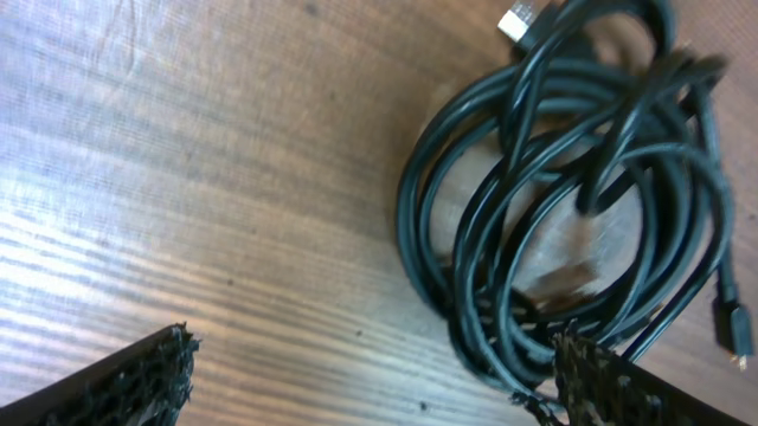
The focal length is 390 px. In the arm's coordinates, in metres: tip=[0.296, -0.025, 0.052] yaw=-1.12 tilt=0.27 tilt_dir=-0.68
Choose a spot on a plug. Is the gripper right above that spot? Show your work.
Plug: pixel (730, 312)
Going straight down, the gripper lands at: (336, 243)
Offset right in the picture ≈ 0.156 m
Offset up in the picture ≈ -0.025 m
Picture right, in the arm's axes = (cos(yaw), sin(yaw)) = (cos(-1.12), sin(-1.12)) = (0.436, -0.900)
Picture up, in the arm's axes = (-sin(yaw), cos(yaw)) = (0.900, 0.436)
Move = offset right × picture right + offset up × picture up = 0.156 × (0.436, -0.900) + (-0.025) × (0.900, 0.436) = (0.046, -0.151) m
Goal = tip + move = (0.296, -0.025) + (0.046, -0.151) = (0.342, -0.176) m
Length of the move = √(0.046² + (-0.151)²) = 0.158 m
Lined up (within 0.02 m)? 0.158 ≥ 0.02, so no
